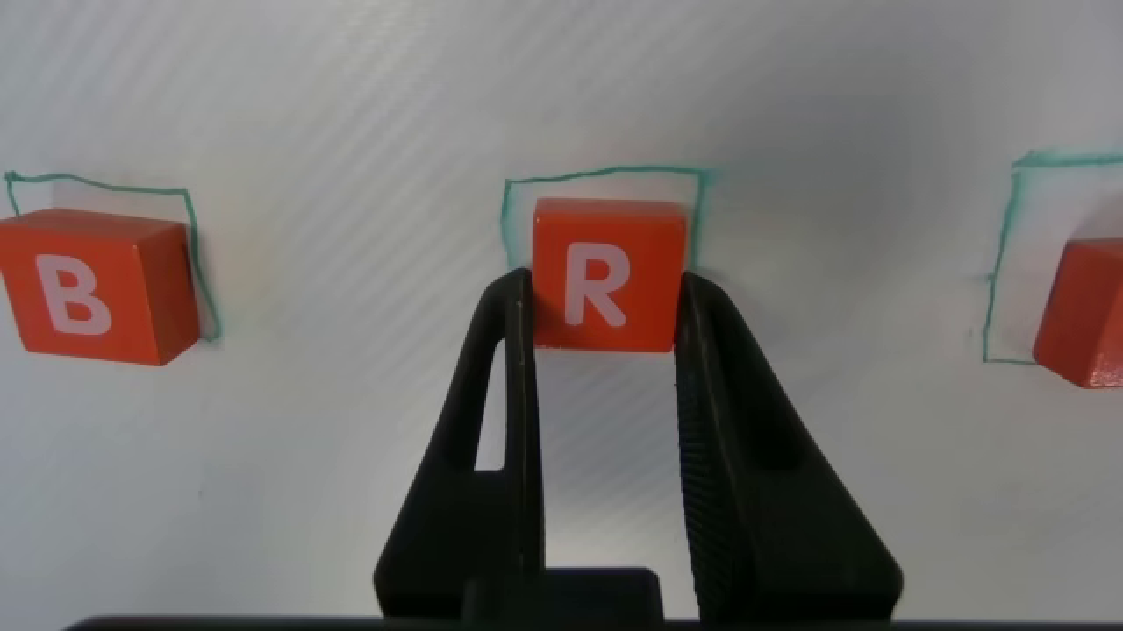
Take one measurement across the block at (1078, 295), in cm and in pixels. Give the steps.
True size ≈ 3.1 cm
Edge pixels: (1078, 241), (1078, 384)
Size in the image = 384 − 241 = 143 px
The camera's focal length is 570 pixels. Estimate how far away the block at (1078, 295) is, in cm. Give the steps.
Distance from the camera = focal length × true size ÷ size in the image = 570 × 3.1 ÷ 143 = 12.4 cm
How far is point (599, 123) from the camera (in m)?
0.115
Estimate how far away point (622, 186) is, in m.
0.120
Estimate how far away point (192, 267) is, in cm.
12.9
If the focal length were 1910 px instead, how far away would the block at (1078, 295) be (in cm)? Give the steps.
Distance from the camera = focal length × true size ÷ size in the image = 1910 × 3.1 ÷ 143 = 41.4 cm
